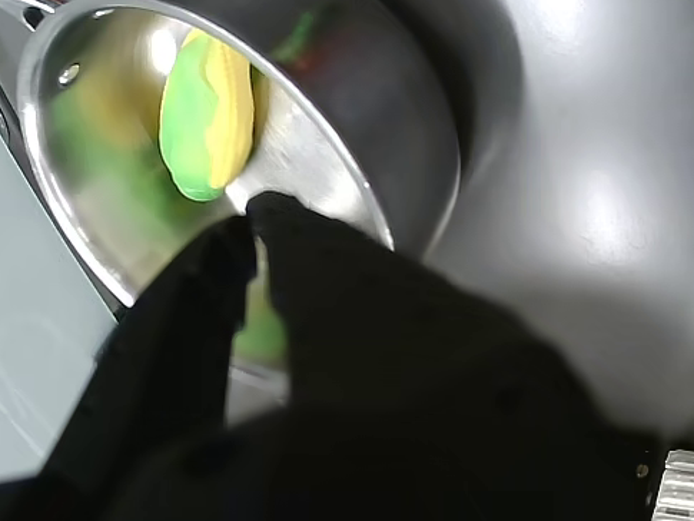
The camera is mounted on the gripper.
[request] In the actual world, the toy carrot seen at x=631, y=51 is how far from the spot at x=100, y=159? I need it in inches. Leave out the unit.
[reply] toy carrot not visible
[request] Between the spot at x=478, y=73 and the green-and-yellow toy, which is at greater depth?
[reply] green-and-yellow toy
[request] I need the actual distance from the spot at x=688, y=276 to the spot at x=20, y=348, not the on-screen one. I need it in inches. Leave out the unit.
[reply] 21.3
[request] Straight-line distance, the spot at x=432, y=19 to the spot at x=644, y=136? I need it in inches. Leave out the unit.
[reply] 4.1
